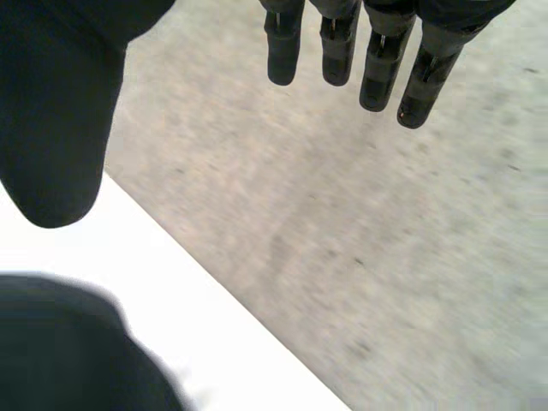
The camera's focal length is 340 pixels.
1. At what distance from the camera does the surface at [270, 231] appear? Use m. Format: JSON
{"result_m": 0.540}
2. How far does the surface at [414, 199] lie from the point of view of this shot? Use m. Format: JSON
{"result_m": 0.475}
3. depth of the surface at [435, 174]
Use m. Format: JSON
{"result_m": 0.471}
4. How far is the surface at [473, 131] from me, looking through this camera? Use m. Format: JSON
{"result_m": 0.463}
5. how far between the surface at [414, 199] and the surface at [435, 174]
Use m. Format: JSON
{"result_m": 0.045}
